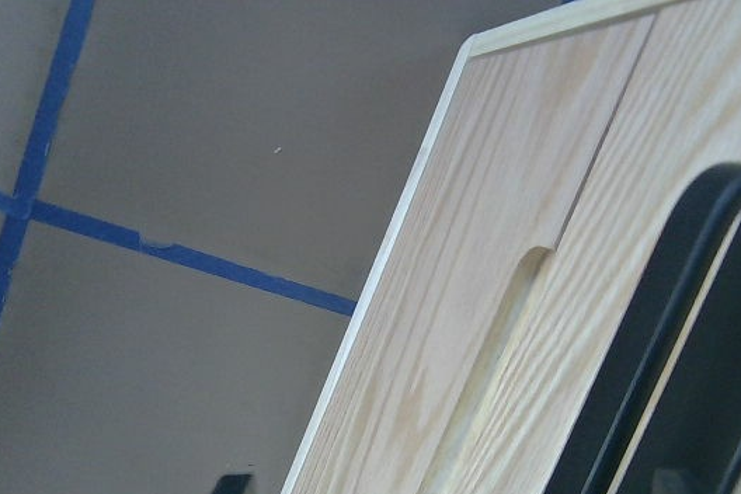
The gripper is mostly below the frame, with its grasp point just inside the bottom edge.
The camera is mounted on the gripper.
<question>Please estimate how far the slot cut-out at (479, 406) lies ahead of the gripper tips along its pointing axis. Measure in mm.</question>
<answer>Approx. 92 mm.</answer>
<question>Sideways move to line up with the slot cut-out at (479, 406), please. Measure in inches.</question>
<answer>Right: 0.6 in.</answer>
